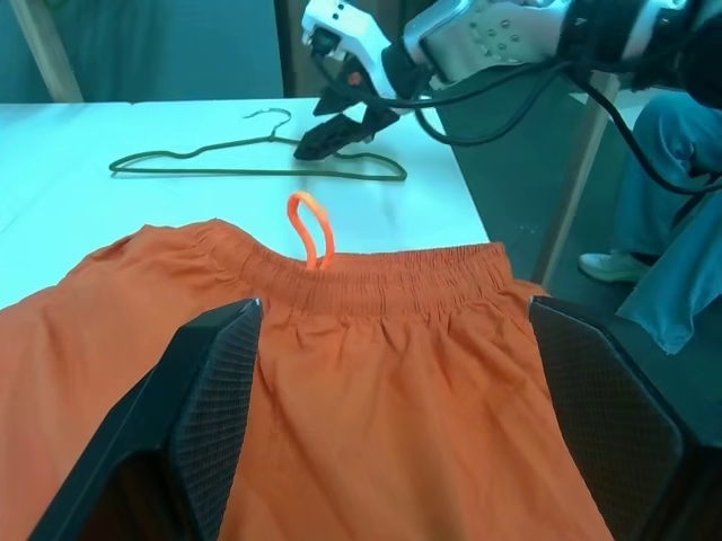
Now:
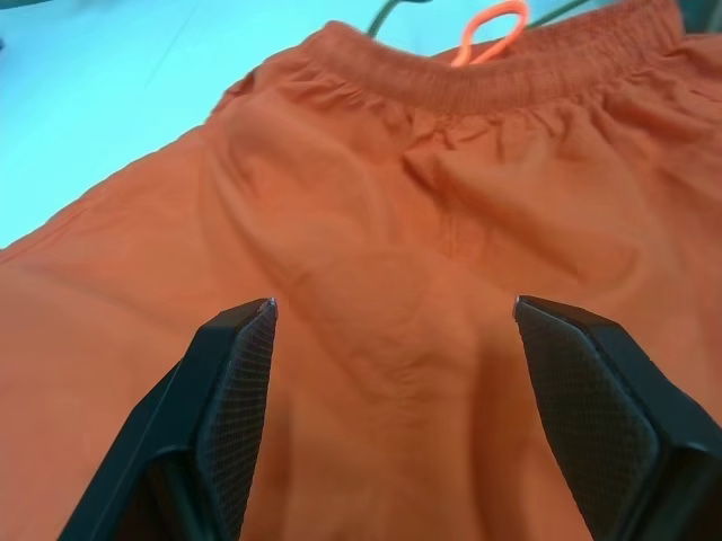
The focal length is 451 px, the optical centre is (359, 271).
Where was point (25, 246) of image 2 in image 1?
out of view
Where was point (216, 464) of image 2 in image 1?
on the gripper
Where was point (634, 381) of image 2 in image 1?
on the gripper
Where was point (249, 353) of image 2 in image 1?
on the gripper
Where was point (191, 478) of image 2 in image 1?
on the gripper
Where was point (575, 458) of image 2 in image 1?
on the gripper
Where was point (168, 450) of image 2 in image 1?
on the gripper
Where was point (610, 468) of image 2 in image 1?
on the gripper
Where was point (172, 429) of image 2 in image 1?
on the gripper
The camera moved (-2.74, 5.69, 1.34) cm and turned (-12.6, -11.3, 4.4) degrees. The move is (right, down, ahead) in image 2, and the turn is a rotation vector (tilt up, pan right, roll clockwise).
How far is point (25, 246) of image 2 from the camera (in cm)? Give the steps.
Same point in image 1: out of view, so can't triangulate
Depth: about 24.6 cm
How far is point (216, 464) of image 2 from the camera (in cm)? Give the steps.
Same point in image 1: it moves with the camera, so can't triangulate
Depth: about 6.5 cm
